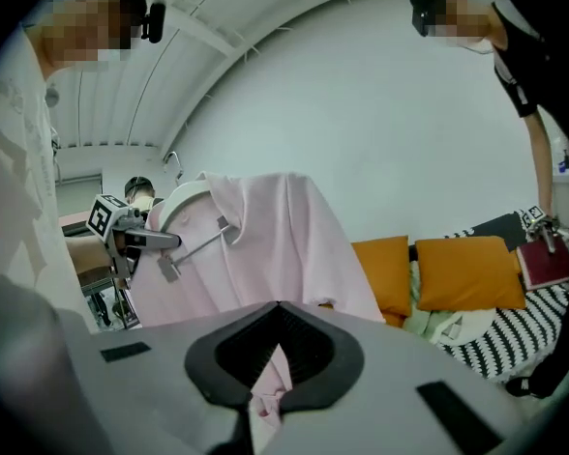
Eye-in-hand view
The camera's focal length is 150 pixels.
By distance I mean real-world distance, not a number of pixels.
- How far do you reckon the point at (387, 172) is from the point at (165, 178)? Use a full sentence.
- The actual distance between the point at (387, 172) and the point at (165, 178) is close to 276.5 centimetres.
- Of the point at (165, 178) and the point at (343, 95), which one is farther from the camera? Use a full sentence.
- Looking at the point at (343, 95) and the point at (165, 178), the one further back is the point at (165, 178).
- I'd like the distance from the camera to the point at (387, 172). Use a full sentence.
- The point at (387, 172) lies at roughly 72.7 centimetres from the camera.
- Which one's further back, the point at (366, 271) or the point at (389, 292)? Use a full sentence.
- Looking at the point at (366, 271) and the point at (389, 292), the one further back is the point at (366, 271).
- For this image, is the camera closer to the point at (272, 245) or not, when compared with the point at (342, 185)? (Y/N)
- Y.
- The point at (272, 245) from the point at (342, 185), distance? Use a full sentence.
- The 3D distance between the point at (272, 245) and the point at (342, 185) comes to 80.7 centimetres.
